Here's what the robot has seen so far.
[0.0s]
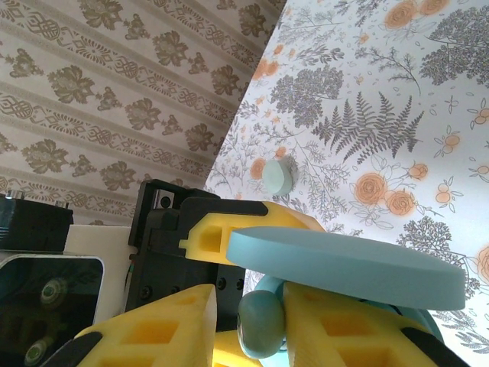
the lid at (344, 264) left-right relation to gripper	Right
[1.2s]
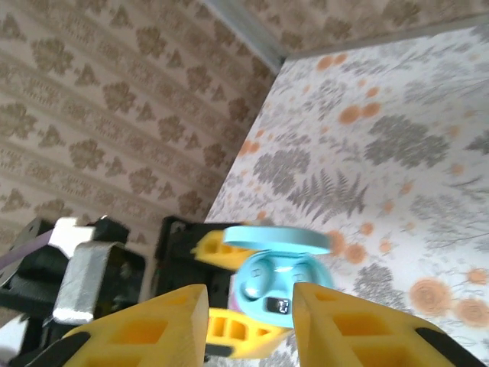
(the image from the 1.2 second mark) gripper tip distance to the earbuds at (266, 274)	81 millimetres
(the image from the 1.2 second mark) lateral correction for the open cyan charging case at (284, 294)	Right
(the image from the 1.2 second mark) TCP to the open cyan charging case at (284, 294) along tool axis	54 millimetres
